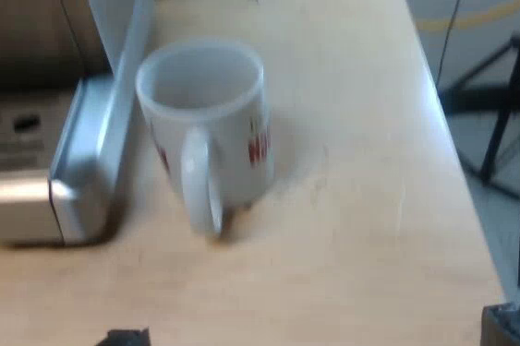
Looking at the mug, how wide is it (mm)?
80 millimeters
What's the z-distance of the mug from the camera (mm)?
420 millimeters
How big is the mug along its longest side (mm)?
121 millimeters
I'd like to know the distance between the mug near (x=199, y=88) and the handle near (x=199, y=179). Give it in mm.
111 millimeters
